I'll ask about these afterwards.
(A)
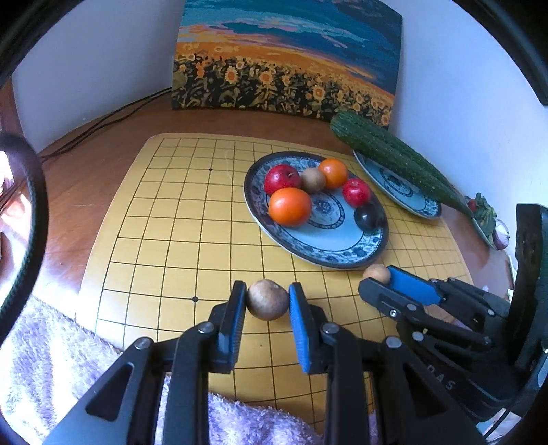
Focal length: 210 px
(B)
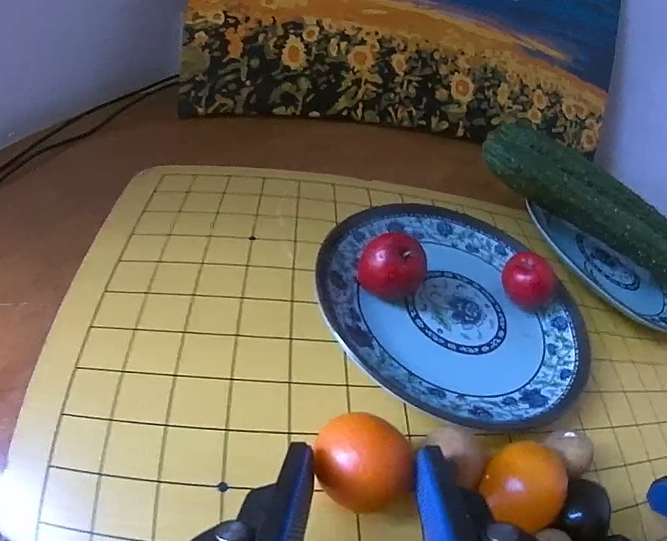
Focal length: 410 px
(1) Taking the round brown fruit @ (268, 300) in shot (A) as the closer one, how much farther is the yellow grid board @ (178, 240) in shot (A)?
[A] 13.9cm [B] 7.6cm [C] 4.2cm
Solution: [C]
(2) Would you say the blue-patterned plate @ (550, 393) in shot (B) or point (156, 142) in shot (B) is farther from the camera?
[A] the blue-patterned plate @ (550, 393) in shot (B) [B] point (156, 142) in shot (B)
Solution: [B]
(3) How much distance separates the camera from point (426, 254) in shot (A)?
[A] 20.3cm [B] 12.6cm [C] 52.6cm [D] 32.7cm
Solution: [A]
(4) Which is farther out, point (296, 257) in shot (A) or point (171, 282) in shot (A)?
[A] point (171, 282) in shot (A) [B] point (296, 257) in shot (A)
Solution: [B]
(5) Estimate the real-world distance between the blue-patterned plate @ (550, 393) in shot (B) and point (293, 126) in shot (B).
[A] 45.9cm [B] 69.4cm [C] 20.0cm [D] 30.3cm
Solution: [D]
